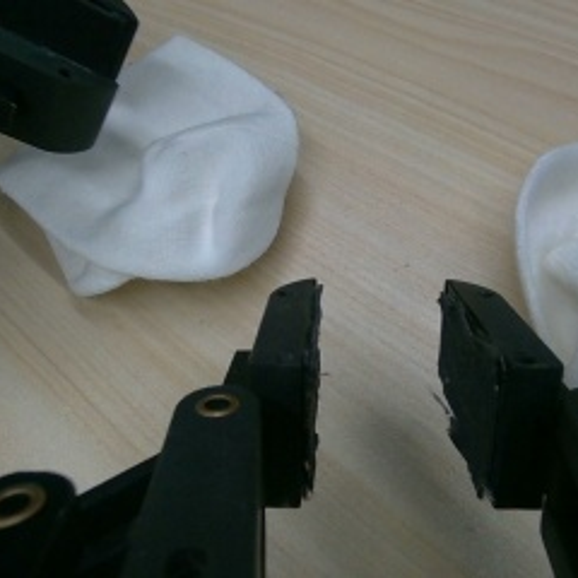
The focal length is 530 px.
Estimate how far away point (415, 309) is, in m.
0.144
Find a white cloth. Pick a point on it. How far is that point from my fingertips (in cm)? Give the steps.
Where the fingertips would meet: at (375, 319), depth ≈ 11.2 cm
White cloth: at (155, 208), depth ≈ 14.4 cm
Ahead = object depth − fingertip depth = 14.4 − 11.2 = 3.2 cm
Right of the fingertips ≈ -5.8 cm
Down from the fingertips ≈ -2.9 cm
Distance = √(ahead² + right² + down²) = √(3.2² + (-5.8)² + (-2.9)²) = 7.2 cm
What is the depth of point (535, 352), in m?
0.071
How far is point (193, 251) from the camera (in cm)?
14.3
